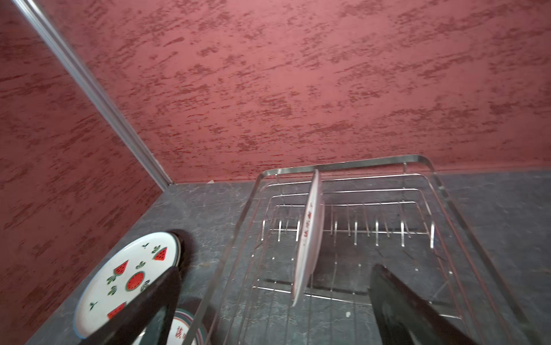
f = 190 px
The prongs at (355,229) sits thirty-seven centimetres from the camera.
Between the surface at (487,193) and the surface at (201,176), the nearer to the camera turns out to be the surface at (487,193).
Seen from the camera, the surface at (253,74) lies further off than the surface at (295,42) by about six centimetres.
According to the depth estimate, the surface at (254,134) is fifty-three centimetres from the camera.
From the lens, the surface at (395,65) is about thirty-four centimetres away.
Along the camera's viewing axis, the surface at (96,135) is sixty centimetres out.
